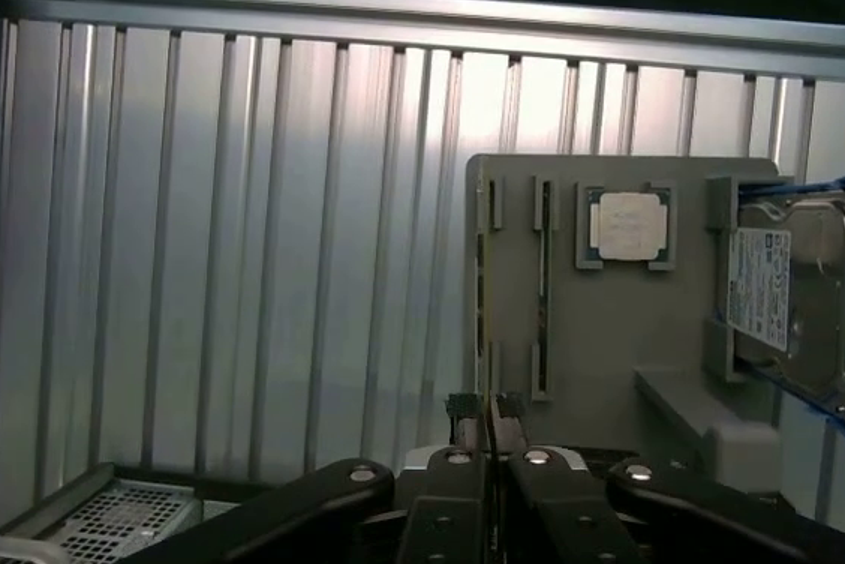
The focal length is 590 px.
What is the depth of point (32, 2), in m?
0.416
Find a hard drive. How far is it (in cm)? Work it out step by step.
Location: (814, 312)
Endpoints: (812, 403), (820, 192)
Span in the image = √((820 - 812)² + (403 - 192)²) = 211 px
Real span ≈ 10.0 cm
Depth = focal length × real span / span in the image = 590 × 10.0 / 211 = 28.0 cm
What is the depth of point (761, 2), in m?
1.219
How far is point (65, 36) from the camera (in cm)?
42.1
